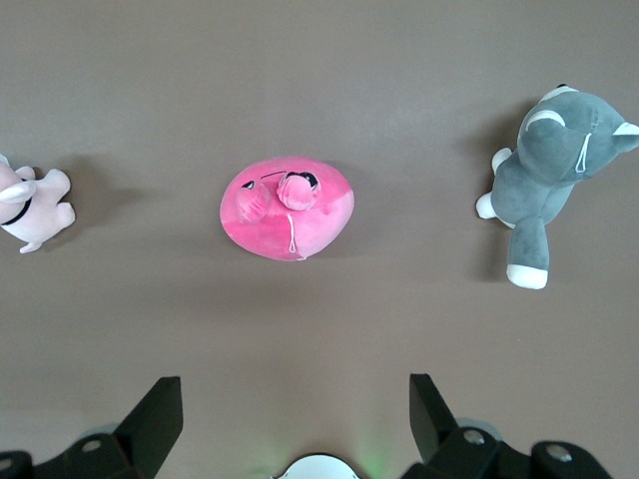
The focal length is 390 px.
> Given the point at <321, 271> and the toy seen at <288, 208>, return the one farther from the camera.
[A] the point at <321, 271>
[B] the toy seen at <288, 208>
A
> Estimate, in the real 3D scene, the distance from the point at <497, 239> to the point at <484, 364>.
[A] 433 mm
[B] 222 mm
[C] 1651 mm
[D] 846 mm
B
> Which object has the greater depth, the point at <484, 364> or the point at <261, 229>?
[A] the point at <484, 364>
[B] the point at <261, 229>
A
